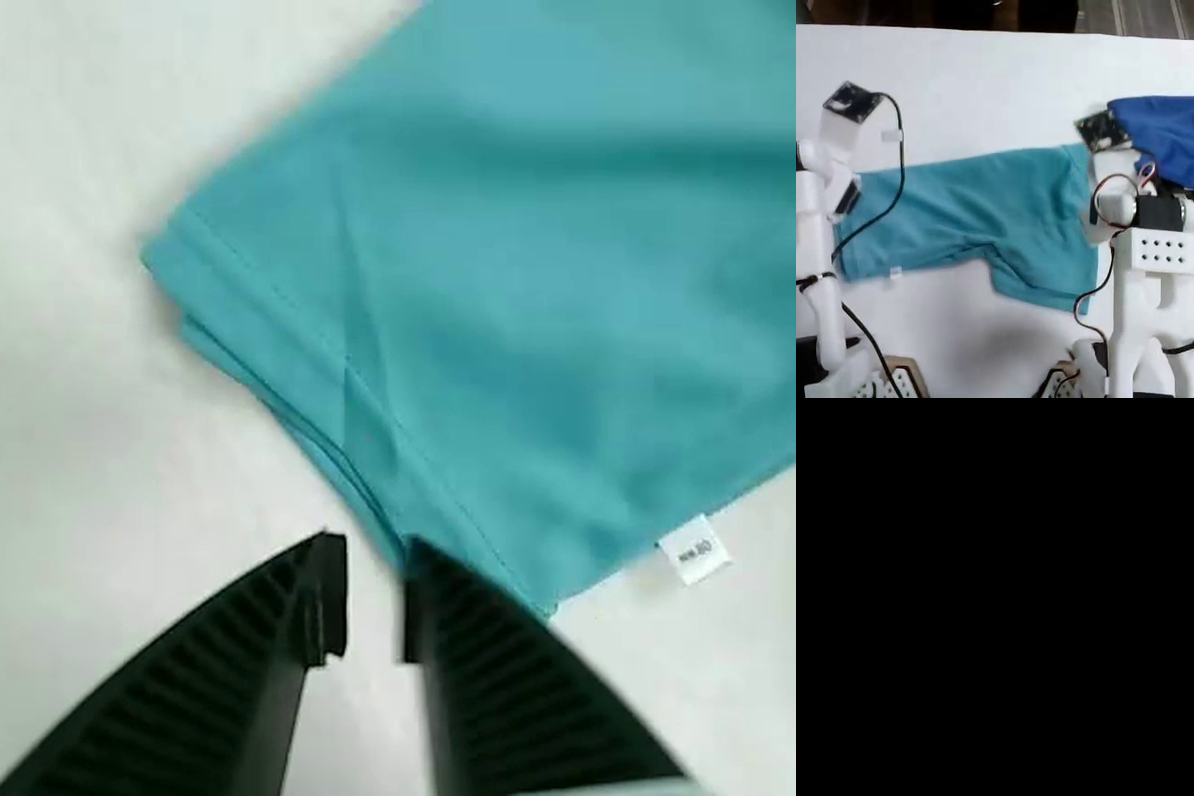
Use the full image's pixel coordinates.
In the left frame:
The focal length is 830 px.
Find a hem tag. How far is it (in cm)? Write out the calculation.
Pixel: (698, 549)
Edges: (679, 527), (708, 574)
Span in pixels = sqrt((708 - 679)^2 + (574 - 527)^2) = 55 px
Real span ≈ 1.5 cm
Depth = focal length * real span / span in pixels = 830 * 1.5 / 55 = 22.6 cm
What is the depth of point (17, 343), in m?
0.24
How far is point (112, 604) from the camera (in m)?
0.25
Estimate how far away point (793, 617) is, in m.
0.23
